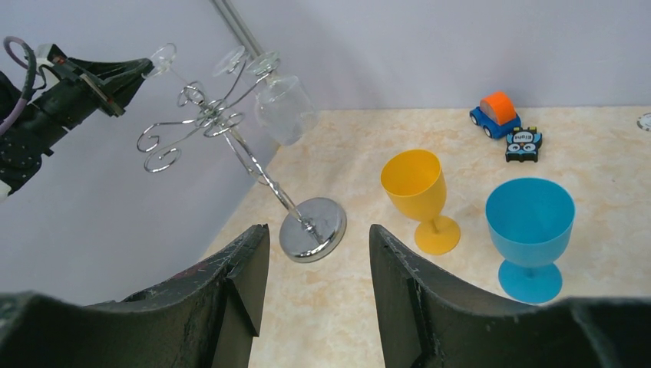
By the rule that equal-sized things look smaller with distance, which of two equal-sized objects at these positions would seem smallest, the toy car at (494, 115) or the blue goblet at (530, 203)?
the toy car
To bring the toy car to the middle of the view, should the viewport pan left or right?
right
Applying a synthetic depth-of-field filter focused right near the lens, which would lose more detail, the blue goblet at (530, 203) or the toy car?
the toy car
If I put my fingers on the right side of the yellow goblet at (412, 179), from the camera's view, are they between the yellow goblet at (412, 179) and the blue goblet at (530, 203)?
yes
Measuring horizontal pixel position from the image's left edge, is the blue goblet at (530, 203) nearer to that edge than the yellow goblet at (412, 179)?
no
Which edge of the photo, right or left, is the toy car farther from?
left
